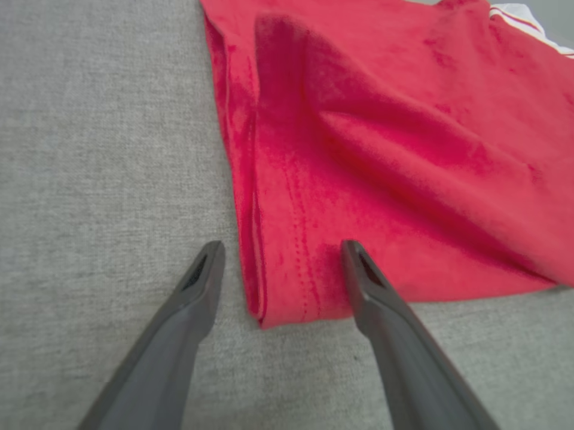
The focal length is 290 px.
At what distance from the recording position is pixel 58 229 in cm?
9.0

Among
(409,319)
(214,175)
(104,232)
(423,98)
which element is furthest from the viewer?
(423,98)

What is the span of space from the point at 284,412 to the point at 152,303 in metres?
0.055

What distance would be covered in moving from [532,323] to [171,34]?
0.735ft

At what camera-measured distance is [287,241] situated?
0.108 m

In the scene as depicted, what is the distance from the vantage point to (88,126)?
0.107 meters

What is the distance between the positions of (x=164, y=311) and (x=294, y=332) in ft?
0.149

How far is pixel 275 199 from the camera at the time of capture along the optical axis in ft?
0.373

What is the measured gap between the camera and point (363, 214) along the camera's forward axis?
0.123 m

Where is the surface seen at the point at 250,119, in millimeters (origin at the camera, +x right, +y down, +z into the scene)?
(-16, -41, 127)

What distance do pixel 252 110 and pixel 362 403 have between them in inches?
4.82

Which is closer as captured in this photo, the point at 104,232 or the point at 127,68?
the point at 104,232

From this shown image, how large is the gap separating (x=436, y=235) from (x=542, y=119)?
0.145m

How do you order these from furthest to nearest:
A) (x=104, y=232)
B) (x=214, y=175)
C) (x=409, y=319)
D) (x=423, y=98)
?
(x=423, y=98), (x=214, y=175), (x=104, y=232), (x=409, y=319)

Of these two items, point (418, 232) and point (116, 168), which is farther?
point (418, 232)

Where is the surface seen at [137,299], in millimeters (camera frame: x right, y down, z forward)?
(-46, 26, 89)

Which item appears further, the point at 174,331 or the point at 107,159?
the point at 107,159

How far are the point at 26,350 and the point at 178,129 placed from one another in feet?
0.285

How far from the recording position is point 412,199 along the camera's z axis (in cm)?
12.6

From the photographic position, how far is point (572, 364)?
13.8 centimetres

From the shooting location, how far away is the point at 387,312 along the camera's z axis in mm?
72

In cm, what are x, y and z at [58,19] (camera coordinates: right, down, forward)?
(-9.8, -8.4, 12.4)

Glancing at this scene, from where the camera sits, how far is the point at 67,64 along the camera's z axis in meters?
0.115
